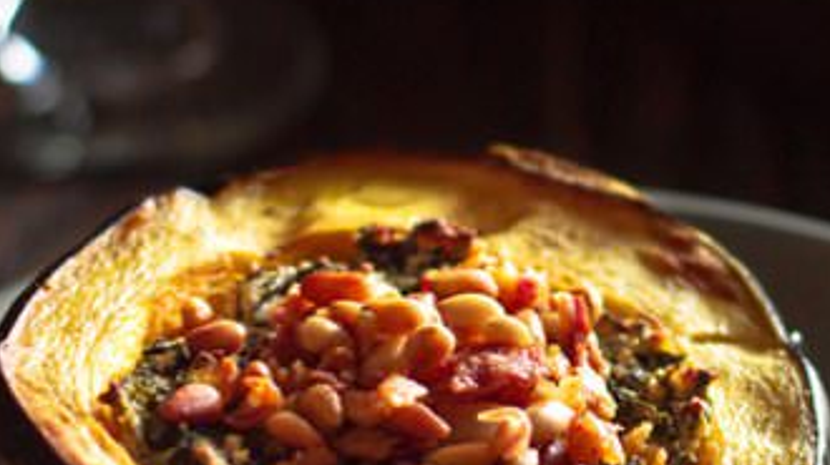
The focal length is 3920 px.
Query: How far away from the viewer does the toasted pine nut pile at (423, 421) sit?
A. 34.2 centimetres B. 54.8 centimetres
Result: B. 54.8 centimetres
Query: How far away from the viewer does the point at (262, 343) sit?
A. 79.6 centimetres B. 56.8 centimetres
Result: B. 56.8 centimetres
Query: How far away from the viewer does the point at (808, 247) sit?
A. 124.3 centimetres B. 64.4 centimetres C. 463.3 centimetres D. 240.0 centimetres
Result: B. 64.4 centimetres
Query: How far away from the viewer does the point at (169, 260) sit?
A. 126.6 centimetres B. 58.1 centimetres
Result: B. 58.1 centimetres
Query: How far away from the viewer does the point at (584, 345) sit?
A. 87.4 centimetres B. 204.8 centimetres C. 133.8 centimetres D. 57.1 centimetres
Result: D. 57.1 centimetres
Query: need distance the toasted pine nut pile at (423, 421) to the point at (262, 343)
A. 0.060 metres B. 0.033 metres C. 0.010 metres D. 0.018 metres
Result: B. 0.033 metres
